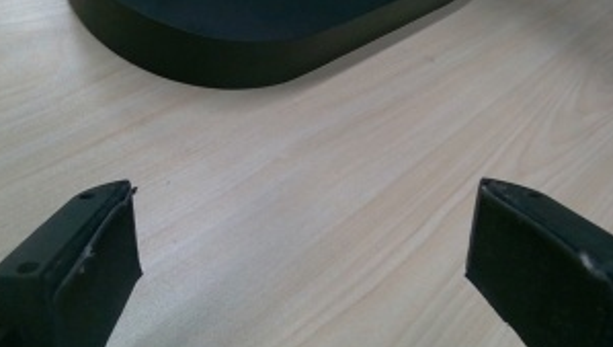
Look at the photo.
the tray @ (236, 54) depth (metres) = 0.19
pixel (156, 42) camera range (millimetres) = 181
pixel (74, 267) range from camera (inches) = 3
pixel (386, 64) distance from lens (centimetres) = 25
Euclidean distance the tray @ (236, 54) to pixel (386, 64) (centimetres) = 10
